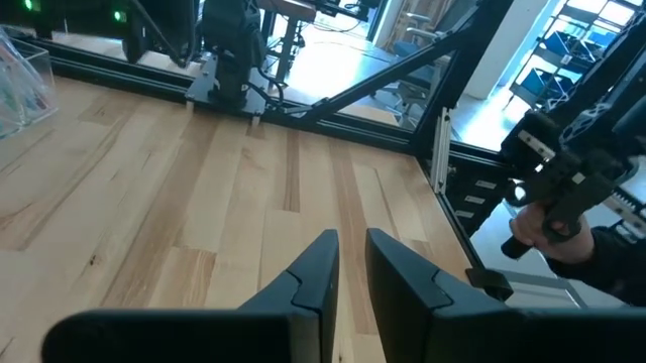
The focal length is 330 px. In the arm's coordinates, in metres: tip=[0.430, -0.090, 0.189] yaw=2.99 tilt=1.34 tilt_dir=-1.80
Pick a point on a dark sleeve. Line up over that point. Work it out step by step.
Dark sleeve: pixel (600, 268)
Going straight down, the gripper lands: below the image
Error right in the image ~ 0.378 m
Error up in the image ~ 0.191 m
Image right, in the arm's axes = (cos(yaw), sin(yaw)) = (cos(2.99), sin(2.99)) = (-0.989, 0.151)
Image up, in the arm's axes = (-sin(yaw), cos(yaw)) = (-0.151, -0.989)
Move = error right * image right + error up * image up = 0.378 * (-0.989, 0.151) + 0.191 * (-0.151, -0.989) = (-0.403, -0.132) m
Goal = tip + move = (0.430, -0.090) + (-0.403, -0.132) = (0.027, -0.222) m
Distance to move = sqrt((-0.403)**2 + (-0.132)**2) = 0.424 m
Lined up before the move (within 0.02 m)? 0.424 >= 0.02, so no
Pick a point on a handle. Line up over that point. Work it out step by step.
Handle: pixel (515, 248)
Going straight down, the gripper lands: below the image
Error right in the image ~ 0.283 m
Error up in the image ~ 0.216 m
Image right, in the arm's axes = (cos(yaw), sin(yaw)) = (cos(2.99), sin(2.99)) = (-0.989, 0.151)
Image up, in the arm's axes = (-sin(yaw), cos(yaw)) = (-0.151, -0.989)
Move = error right * image right + error up * image up = 0.283 * (-0.989, 0.151) + 0.216 * (-0.151, -0.989) = (-0.313, -0.171) m
Goal = tip + move = (0.430, -0.090) + (-0.313, -0.171) = (0.117, -0.261) m
Distance to move = sqrt((-0.313)**2 + (-0.171)**2) = 0.357 m
Lined up before the move (within 0.02 m)? 0.357 >= 0.02, so no
